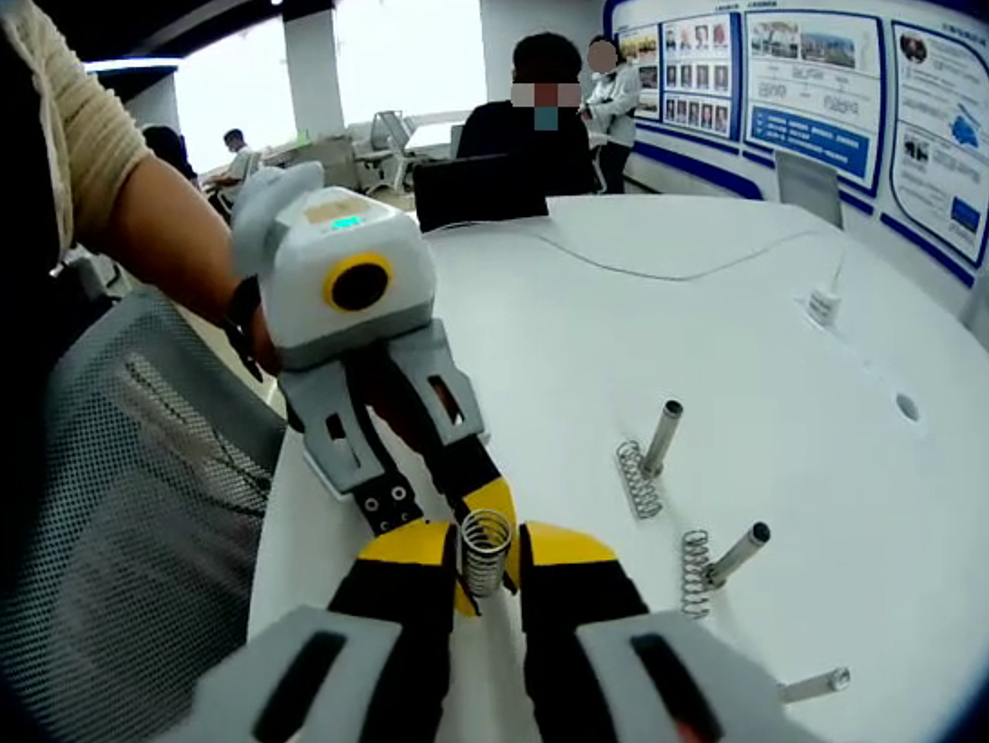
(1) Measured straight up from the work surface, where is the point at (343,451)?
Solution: 8.9 cm
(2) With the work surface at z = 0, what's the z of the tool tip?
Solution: 8.1 cm
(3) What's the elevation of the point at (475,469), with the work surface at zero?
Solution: 7.3 cm
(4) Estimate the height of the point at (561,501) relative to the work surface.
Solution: 0.0 cm
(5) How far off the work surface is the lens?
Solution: 20.6 cm
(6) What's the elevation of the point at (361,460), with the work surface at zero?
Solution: 8.7 cm
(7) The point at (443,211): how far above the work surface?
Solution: 3.0 cm
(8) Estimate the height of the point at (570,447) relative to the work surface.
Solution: 0.0 cm
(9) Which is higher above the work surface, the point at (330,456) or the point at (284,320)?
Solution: the point at (284,320)
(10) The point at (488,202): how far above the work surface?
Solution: 3.5 cm
